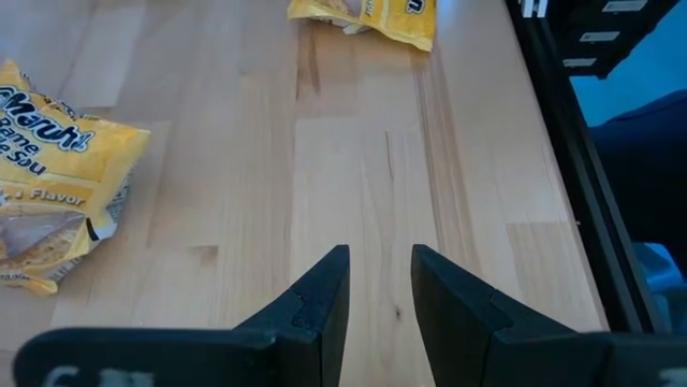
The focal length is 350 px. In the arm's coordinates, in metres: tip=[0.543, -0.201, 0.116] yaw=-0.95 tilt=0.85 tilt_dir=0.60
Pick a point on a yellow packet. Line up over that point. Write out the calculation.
Yellow packet: at (70, 154)
Where the gripper would land: (360, 320)
Offset right in the picture ≈ -0.171 m
Offset up in the picture ≈ 0.084 m
Picture right, in the arm's axes = (cos(yaw), sin(yaw)) = (cos(-0.95), sin(-0.95)) = (0.582, -0.813)
Picture up, in the arm's axes = (-sin(yaw), cos(yaw)) = (0.813, 0.582)
Move = offset right × picture right + offset up × picture up = -0.171 × (0.582, -0.813) + 0.084 × (0.813, 0.582) = (-0.031, 0.188) m
New position = tip + move = (0.543, -0.201) + (-0.031, 0.188) = (0.512, -0.013) m
Distance to move = √((-0.031)² + 0.188²) = 0.191 m
Lined up before the move (within 0.02 m)? 0.191 ≥ 0.02, so no
